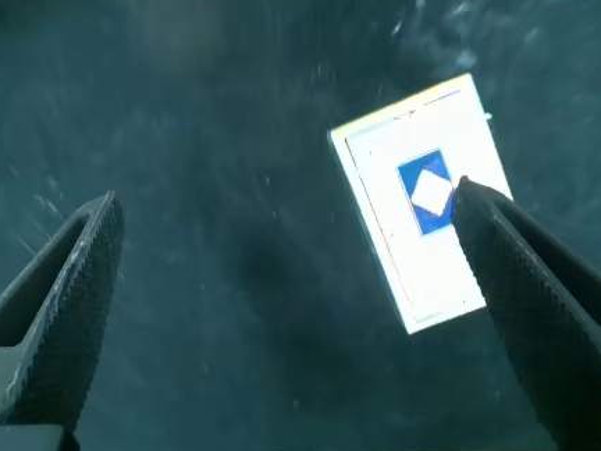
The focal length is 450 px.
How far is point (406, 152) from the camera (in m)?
0.189
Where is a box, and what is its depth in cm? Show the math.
Pixel: (399, 259)
Edge pixels: (400, 102), (481, 306)
Apparent size = √((481 − 400)² + (306 − 102)²) = 219 px
True size ≈ 9.6 cm
Depth = focal length × true size ÷ apparent size = 450 × 9.6 ÷ 219 = 19.7 cm
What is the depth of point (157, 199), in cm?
21.1
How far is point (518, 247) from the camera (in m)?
0.093
